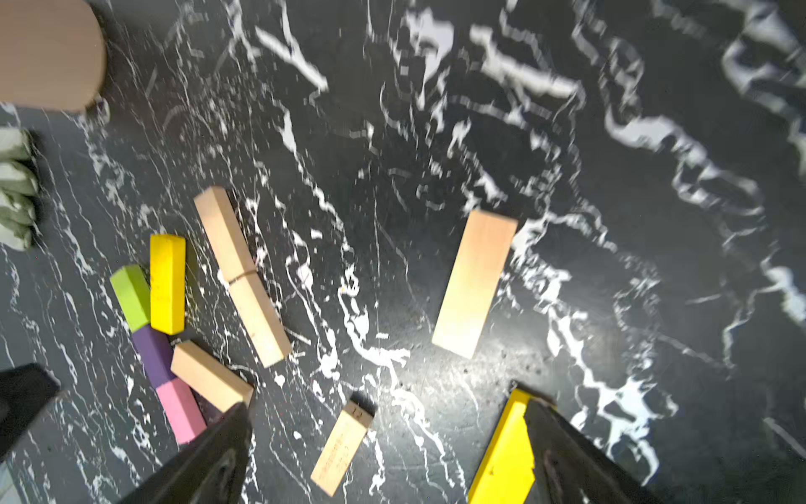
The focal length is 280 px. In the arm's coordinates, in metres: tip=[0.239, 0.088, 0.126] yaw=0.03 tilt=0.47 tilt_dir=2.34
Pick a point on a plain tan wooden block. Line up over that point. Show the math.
Plain tan wooden block: pixel (488, 235)
Spot straight below the gripper: (442, 316)
Error right in the image ≈ 0.027 m
Error up in the image ≈ 0.053 m
Image right, in the arm's axes = (cos(yaw), sin(yaw)) = (cos(0.03), sin(0.03)) = (1.000, 0.030)
Image up, in the arm's axes = (-sin(yaw), cos(yaw)) = (-0.030, 1.000)
Move = error right × image right + error up × image up = 0.027 × (1.000, 0.030) + 0.053 × (-0.030, 1.000) = (0.025, 0.054) m
Goal = tip + move = (0.239, 0.088) + (0.025, 0.054) = (0.264, 0.142) m
Distance to move = √(0.025² + 0.054²) = 0.060 m
Lined up before the move (within 0.02 m)? 0.060 ≥ 0.02, so no
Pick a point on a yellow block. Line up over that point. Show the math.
Yellow block: pixel (166, 244)
Spot straight below the gripper: (442, 316)
Error right in the image ≈ -0.267 m
Error up in the image ≈ 0.037 m
Image right, in the arm's axes = (cos(yaw), sin(yaw)) = (cos(0.03), sin(0.03)) = (1.000, 0.030)
Image up, in the arm's axes = (-sin(yaw), cos(yaw)) = (-0.030, 1.000)
Move = error right × image right + error up × image up = -0.267 × (1.000, 0.030) + 0.037 × (-0.030, 1.000) = (-0.268, 0.029) m
Goal = tip + move = (0.239, 0.088) + (-0.268, 0.029) = (-0.029, 0.117) m
Distance to move = √((-0.268)² + 0.029²) = 0.270 m
Lined up before the move (within 0.02 m)? 0.270 ≥ 0.02, so no
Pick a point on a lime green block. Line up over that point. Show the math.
Lime green block: pixel (130, 286)
Spot straight below the gripper: (442, 316)
Error right in the image ≈ -0.328 m
Error up in the image ≈ -0.007 m (as if seen from straight overhead; perspective puts the point's pixel above the landing spot)
Image right, in the arm's axes = (cos(yaw), sin(yaw)) = (cos(0.03), sin(0.03)) = (1.000, 0.030)
Image up, in the arm's axes = (-sin(yaw), cos(yaw)) = (-0.030, 1.000)
Move = error right × image right + error up × image up = -0.328 × (1.000, 0.030) + (-0.007) × (-0.030, 1.000) = (-0.328, -0.017) m
Goal = tip + move = (0.239, 0.088) + (-0.328, -0.017) = (-0.089, 0.071) m
Distance to move = √((-0.328)² + (-0.017)²) = 0.328 m
Lined up before the move (within 0.02 m)? 0.328 ≥ 0.02, so no
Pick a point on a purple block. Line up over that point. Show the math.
Purple block: pixel (152, 345)
Spot straight below the gripper: (442, 316)
Error right in the image ≈ -0.304 m
Error up in the image ≈ -0.065 m
Image right, in the arm's axes = (cos(yaw), sin(yaw)) = (cos(0.03), sin(0.03)) = (1.000, 0.030)
Image up, in the arm's axes = (-sin(yaw), cos(yaw)) = (-0.030, 1.000)
Move = error right × image right + error up × image up = -0.304 × (1.000, 0.030) + (-0.065) × (-0.030, 1.000) = (-0.302, -0.074) m
Goal = tip + move = (0.239, 0.088) + (-0.302, -0.074) = (-0.063, 0.014) m
Distance to move = √((-0.302)² + (-0.074)²) = 0.311 m
Lined up before the move (within 0.02 m)? 0.311 ≥ 0.02, so no
